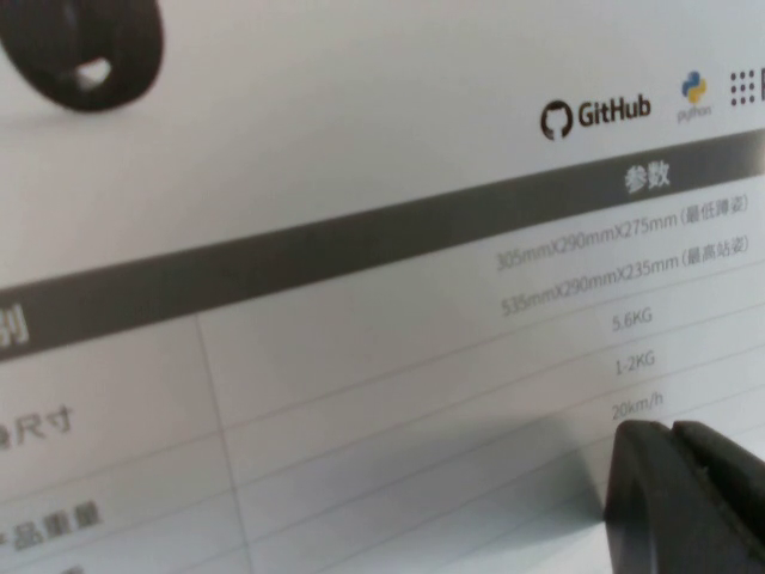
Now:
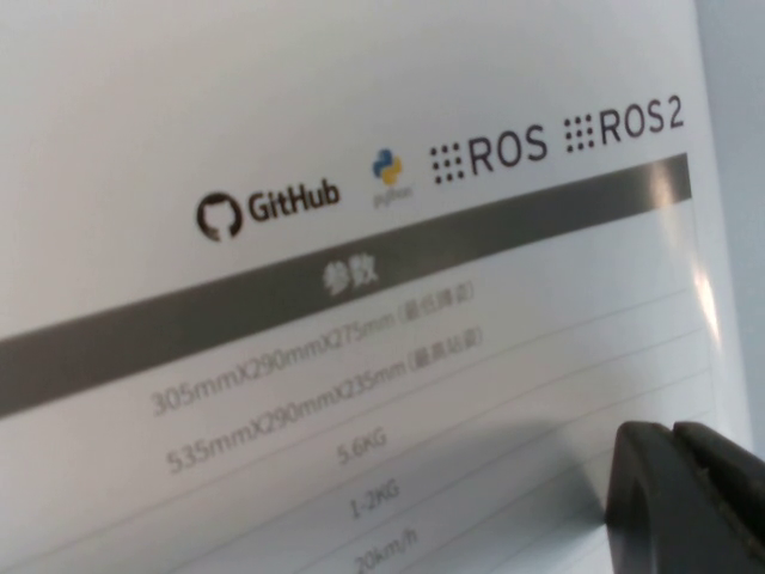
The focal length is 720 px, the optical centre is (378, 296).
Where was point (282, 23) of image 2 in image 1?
out of view
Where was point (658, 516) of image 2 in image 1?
on the gripper
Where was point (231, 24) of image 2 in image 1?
out of view
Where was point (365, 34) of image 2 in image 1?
out of view
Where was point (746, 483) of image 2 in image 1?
on the gripper
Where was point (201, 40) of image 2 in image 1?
out of view
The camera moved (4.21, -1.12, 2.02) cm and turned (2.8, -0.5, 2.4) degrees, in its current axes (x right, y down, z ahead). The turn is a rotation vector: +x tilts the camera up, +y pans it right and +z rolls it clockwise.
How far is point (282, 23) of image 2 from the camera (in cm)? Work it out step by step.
Same point in image 1: out of view, so can't triangulate
Depth by eye ≈ 9.5 cm
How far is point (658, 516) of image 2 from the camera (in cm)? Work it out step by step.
Same point in image 1: it moves with the camera, so can't triangulate
Depth by eye ≈ 8.4 cm
